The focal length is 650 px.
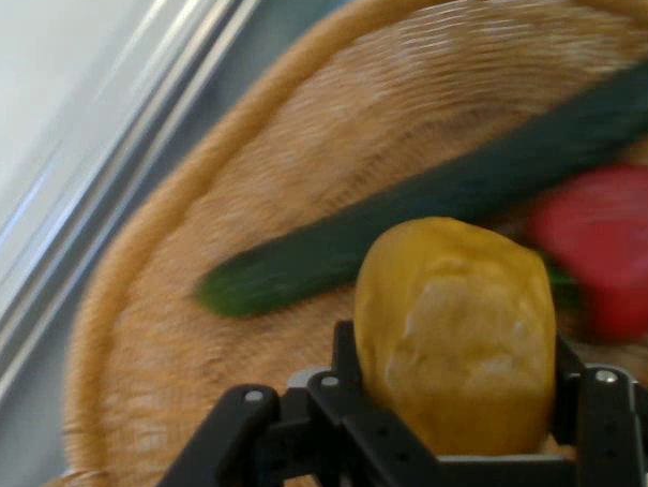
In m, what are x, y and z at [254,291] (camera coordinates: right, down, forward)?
(-0.037, 0.026, 0.348)

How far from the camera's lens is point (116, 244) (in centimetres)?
34.7

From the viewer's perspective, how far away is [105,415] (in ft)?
1.120

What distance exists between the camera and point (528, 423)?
0.141 metres

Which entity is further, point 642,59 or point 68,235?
point 68,235

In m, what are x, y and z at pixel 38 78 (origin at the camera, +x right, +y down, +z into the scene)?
(-0.220, -0.127, 0.503)

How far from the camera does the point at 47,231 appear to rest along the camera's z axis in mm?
493

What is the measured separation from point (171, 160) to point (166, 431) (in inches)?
11.52

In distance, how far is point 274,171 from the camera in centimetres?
37.8

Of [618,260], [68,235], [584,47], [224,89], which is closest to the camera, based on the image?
[618,260]

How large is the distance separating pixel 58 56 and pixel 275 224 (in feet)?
0.833

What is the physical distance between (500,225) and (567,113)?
0.063m

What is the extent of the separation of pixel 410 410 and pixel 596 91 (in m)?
0.232

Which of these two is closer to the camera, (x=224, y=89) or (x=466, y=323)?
(x=466, y=323)

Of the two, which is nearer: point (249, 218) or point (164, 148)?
point (249, 218)

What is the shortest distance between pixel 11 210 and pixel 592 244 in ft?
1.387

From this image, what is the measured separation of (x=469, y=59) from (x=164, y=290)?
8.36 inches

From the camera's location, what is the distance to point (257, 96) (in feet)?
1.145

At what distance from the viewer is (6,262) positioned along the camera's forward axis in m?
0.493

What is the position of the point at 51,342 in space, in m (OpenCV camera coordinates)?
(-0.228, 0.083, 0.548)

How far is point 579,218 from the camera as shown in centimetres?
29.7

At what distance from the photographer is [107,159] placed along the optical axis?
50.6 cm

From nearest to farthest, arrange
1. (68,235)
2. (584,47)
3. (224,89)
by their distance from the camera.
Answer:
(584,47), (68,235), (224,89)
